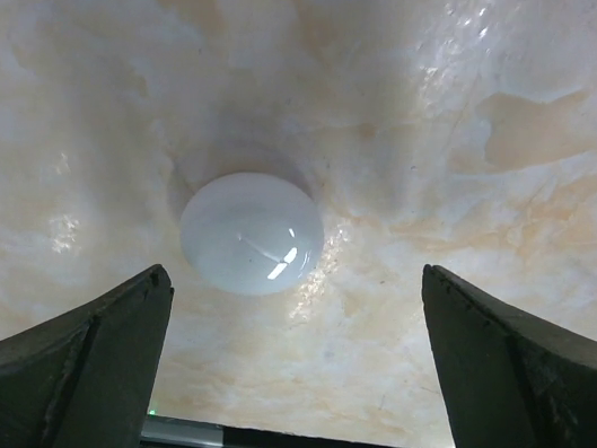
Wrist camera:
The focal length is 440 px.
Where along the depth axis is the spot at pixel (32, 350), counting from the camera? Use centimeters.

8.0 centimeters.

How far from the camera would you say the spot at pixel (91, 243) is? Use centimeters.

17.0 centimeters.

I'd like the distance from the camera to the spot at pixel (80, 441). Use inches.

3.5 inches.

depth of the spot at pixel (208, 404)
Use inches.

10.4 inches.

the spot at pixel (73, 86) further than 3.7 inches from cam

Yes.

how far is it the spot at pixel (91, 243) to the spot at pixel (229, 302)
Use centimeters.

6.3 centimeters.

